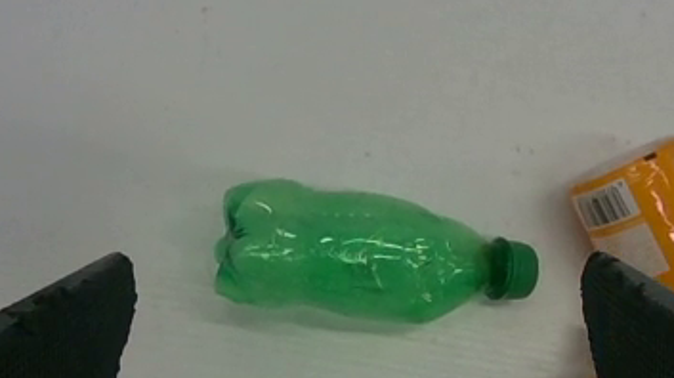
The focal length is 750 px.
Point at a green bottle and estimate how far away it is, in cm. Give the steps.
Position in the image: (354, 254)
Edge pixels: (223, 237), (536, 272)
Size in pixels = √((536 - 223)² + (272 - 237)²) = 315 px
Physical size ≈ 15.7 cm
Depth = focal length · physical size / size in pixels = 750 · 15.7 / 315 = 37.4 cm
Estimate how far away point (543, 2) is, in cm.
45.9
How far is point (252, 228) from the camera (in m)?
0.335
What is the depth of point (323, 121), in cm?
41.1
